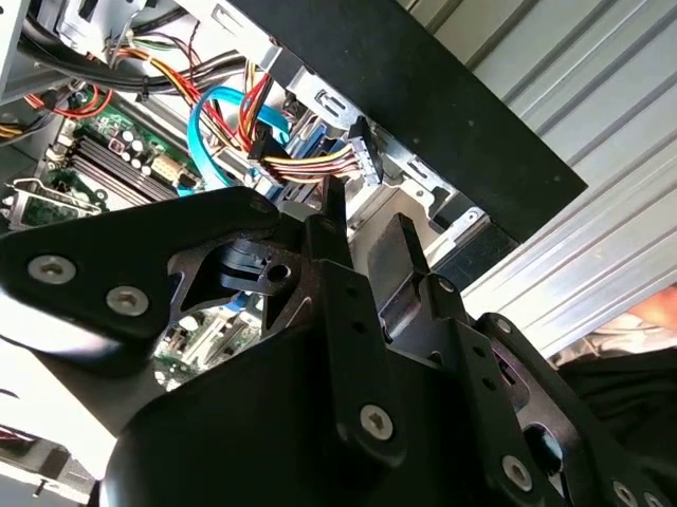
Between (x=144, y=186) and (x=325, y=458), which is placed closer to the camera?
(x=325, y=458)

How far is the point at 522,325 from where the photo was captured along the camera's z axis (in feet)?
1.445

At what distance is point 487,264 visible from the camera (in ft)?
0.633

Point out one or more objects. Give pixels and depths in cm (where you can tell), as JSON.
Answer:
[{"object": "blue data cable", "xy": [197, 135]}, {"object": "black power connector", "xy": [359, 158], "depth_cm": 16.1}]

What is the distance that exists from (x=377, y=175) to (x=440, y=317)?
2.89 inches

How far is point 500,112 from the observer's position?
157 mm

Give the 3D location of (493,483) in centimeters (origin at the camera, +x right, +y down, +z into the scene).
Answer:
(2.4, 3.6, 6.4)

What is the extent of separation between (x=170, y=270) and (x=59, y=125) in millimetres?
338

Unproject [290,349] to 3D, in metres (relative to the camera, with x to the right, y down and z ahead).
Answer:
(-0.009, 0.018, 0.079)

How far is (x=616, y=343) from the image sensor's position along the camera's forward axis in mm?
707

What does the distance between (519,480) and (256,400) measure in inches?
1.75

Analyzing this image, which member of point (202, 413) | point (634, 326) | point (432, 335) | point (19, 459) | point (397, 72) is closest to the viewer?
point (202, 413)

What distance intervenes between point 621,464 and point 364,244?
0.905ft

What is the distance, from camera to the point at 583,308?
1.381ft

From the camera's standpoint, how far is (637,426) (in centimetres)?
65.7

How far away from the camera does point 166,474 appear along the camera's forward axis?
0.170ft

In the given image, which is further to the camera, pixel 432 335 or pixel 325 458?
pixel 432 335

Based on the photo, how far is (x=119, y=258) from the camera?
0.074m
